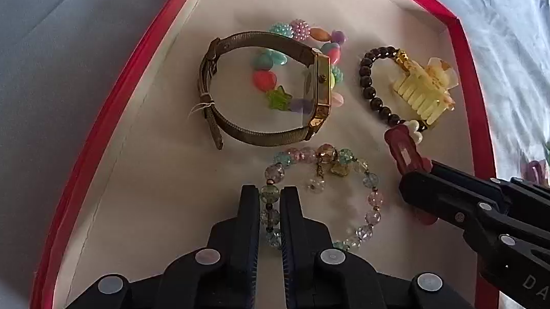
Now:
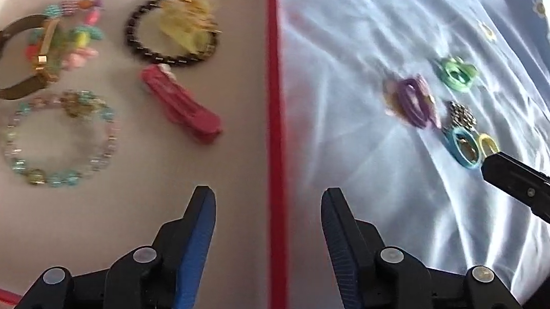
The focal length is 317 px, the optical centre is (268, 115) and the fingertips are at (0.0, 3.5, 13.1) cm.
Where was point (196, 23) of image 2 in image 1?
[445, 98]
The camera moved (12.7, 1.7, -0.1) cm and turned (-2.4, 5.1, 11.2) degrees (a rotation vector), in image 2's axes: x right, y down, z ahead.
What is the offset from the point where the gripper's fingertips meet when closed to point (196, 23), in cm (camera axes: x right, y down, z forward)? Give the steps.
In image 1: (445, 98)
Lens distortion: too large to triangulate
Estimated depth ≈ 17.5 cm
Right of the camera ≈ -4.1 cm
Down from the camera ≈ -5.3 cm
Offset = (right, down, depth) - fingertips = (-4.1, -5.3, 17.5) - (0.0, 3.5, 13.1) = (-4.1, -8.8, 4.4) cm
Between the fingers? no
